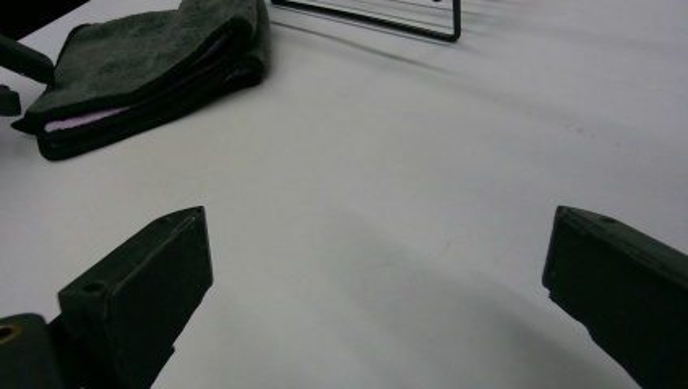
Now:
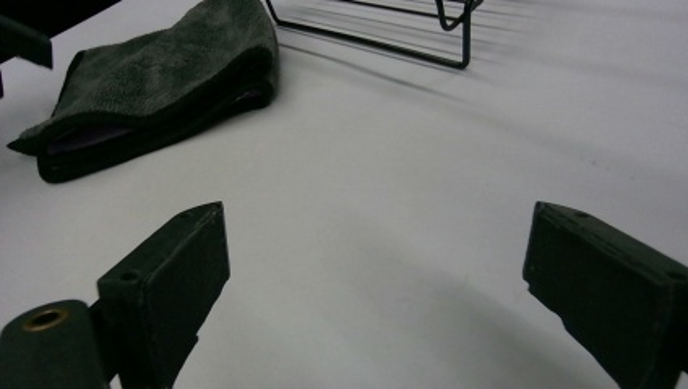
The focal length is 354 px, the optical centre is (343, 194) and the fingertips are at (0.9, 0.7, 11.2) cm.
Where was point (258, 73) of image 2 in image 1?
[242, 48]
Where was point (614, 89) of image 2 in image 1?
[605, 59]
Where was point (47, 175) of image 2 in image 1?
[47, 153]
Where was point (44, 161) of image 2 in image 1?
[43, 139]
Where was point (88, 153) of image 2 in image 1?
[85, 131]
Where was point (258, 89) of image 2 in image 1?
[248, 67]
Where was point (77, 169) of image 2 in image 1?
[75, 147]
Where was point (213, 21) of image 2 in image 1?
[207, 3]
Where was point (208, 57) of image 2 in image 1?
[198, 36]
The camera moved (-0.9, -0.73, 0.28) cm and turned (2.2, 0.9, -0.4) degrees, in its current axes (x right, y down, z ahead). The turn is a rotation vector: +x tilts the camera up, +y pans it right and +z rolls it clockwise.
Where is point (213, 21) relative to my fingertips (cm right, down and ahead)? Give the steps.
Match in image 1: (207, 3)
Lens distortion: small
Corrected for the turn = (207, 3) rotated by (-2.2, -0.9, 0.4) degrees = (205, 18)
Parallax in x = 205 - 213 = -8 px, too small to triangulate
Depth by eye ~ 29.7 cm
Right of the camera = (x - centre x) * depth / focal length = (213 - 343) * 29.7 / 354 = -10.9 cm
Down from the camera = (y - centre y) * depth / focal length = (21 - 194) * 29.7 / 354 = -14.5 cm
Offset = (right, down, depth) - fingertips = (-10.9, -14.5, 29.7) - (0.9, 0.7, 11.2) = (-11.8, -15.2, 18.5) cm
Between the fingers? no
